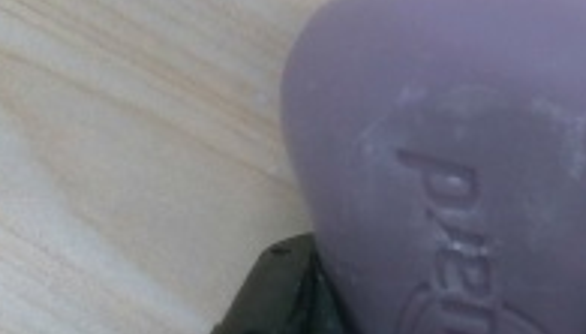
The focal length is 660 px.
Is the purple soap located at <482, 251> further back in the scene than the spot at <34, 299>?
No
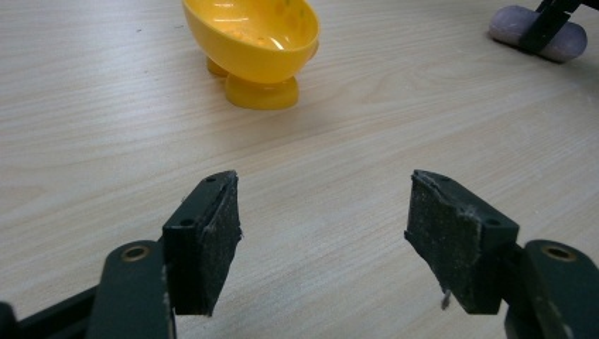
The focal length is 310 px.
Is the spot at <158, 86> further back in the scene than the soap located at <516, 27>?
No
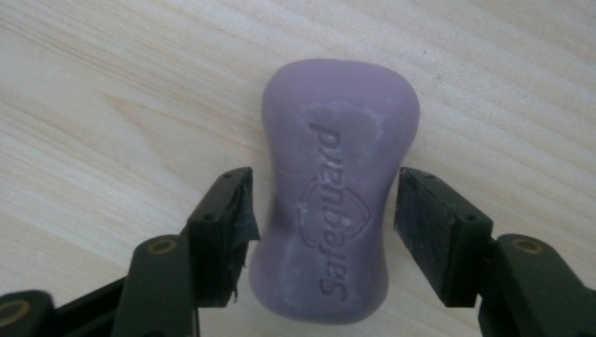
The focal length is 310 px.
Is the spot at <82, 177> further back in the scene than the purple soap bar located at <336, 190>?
Yes
